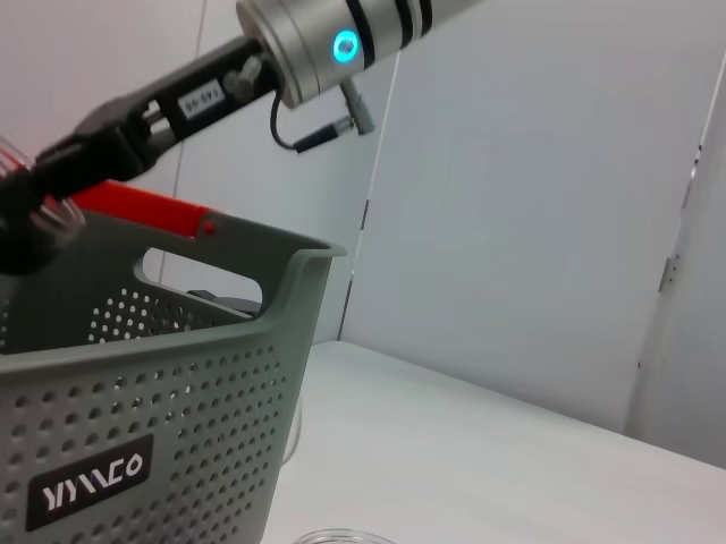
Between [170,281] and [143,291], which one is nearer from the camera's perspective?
[143,291]

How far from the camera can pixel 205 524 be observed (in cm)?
34.5

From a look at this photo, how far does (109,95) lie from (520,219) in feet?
1.760

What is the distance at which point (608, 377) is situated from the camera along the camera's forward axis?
2.828 ft

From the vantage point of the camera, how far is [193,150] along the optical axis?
63.5 centimetres

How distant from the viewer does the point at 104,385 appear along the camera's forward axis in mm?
259

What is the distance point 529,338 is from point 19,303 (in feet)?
2.009

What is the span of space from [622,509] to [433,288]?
0.398 metres

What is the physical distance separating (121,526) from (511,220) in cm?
69.7

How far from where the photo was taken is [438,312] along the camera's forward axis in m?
0.939

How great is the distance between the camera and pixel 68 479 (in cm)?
25.6

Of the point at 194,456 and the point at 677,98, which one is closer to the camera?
the point at 194,456

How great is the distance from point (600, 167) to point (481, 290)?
21.2 centimetres

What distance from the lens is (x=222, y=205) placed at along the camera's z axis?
27.23 inches

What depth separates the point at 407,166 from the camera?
3.098 ft

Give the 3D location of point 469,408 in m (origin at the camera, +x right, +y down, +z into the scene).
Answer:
(0.132, 0.154, 0.806)

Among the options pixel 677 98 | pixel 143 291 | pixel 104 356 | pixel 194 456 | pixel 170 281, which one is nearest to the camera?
pixel 104 356

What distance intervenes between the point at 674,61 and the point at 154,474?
0.764 m

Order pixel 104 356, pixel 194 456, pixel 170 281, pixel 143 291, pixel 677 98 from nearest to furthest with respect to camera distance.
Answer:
pixel 104 356 < pixel 194 456 < pixel 143 291 < pixel 170 281 < pixel 677 98

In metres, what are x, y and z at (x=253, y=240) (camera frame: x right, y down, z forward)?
(-0.067, -0.024, 0.453)

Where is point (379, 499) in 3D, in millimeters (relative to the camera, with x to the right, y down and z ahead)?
(18, 171, 533)

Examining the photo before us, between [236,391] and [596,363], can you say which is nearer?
[236,391]

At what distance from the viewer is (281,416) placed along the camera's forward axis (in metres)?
0.389
